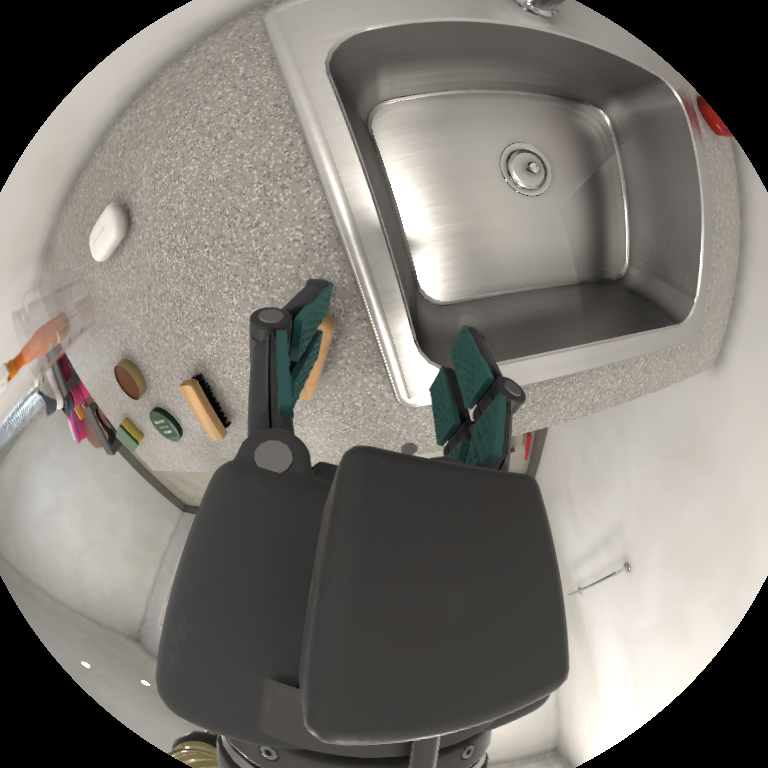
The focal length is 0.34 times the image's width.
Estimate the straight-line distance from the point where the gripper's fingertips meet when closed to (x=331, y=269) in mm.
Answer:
125

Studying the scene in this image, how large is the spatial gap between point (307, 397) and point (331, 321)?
0.281ft

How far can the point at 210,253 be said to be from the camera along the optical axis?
0.198m

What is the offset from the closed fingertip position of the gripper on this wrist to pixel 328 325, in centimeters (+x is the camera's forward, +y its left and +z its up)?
(7.6, 4.8, 3.4)

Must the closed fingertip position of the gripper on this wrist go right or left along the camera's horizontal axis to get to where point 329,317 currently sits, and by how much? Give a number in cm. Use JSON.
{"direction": "left", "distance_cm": 4.9}

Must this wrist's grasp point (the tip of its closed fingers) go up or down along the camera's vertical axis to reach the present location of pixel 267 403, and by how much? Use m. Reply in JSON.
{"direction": "down", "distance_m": 0.021}

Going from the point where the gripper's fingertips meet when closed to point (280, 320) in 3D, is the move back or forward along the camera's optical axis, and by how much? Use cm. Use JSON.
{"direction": "back", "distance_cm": 5.2}

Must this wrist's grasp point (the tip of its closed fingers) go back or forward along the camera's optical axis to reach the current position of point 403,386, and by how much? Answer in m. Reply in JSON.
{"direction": "forward", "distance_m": 0.146}

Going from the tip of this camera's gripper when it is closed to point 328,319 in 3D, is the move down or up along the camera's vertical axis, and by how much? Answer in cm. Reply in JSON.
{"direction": "up", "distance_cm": 4.0}

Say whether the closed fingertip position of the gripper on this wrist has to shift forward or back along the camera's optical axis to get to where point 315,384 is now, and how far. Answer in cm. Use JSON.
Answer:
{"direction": "forward", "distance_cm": 11.3}

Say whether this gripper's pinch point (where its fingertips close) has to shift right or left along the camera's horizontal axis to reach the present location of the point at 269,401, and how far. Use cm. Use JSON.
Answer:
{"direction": "left", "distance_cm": 3.0}

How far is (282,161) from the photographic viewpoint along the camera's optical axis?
0.150 metres

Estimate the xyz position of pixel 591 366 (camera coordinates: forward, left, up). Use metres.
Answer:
(0.249, -0.259, 0.022)

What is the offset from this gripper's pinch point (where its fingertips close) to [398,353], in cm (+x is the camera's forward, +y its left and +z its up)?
(12.3, -1.4, 1.5)

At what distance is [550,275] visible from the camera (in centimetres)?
34.6

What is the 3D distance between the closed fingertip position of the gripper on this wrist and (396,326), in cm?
11.3

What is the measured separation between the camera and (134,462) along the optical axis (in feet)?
7.719

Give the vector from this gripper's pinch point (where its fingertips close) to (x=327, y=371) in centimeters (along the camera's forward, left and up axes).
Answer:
(14.3, 6.3, -0.2)
